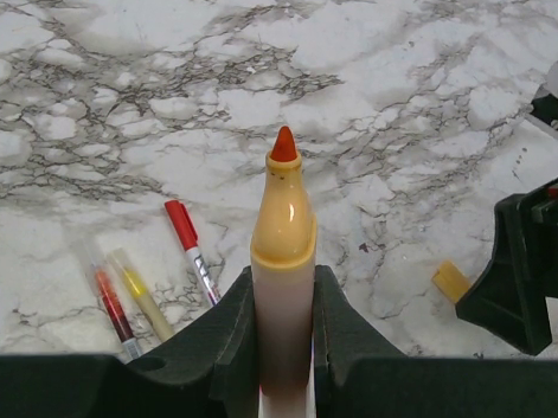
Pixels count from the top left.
Along the optical axis, the spot at [519, 140] is offset behind the spot at [418, 242] by 0.07 m.
Measured from the camera, the spot at [138, 25] is 0.43 m away.
From where the picture was taken, the spot at [219, 101] is about 0.42 m away.
The distance of the spot at [138, 25] from the spot at [295, 276] is about 0.40 m.
The camera's distance to the spot at [455, 258] comes out to 0.41 m.
As the crow flies, the spot at [418, 242] to the spot at [519, 140] is 0.18 m.
The camera is separated from the spot at [295, 276] by 0.10 m.
The z-distance from the camera to the spot at [142, 34] is 0.43 m.
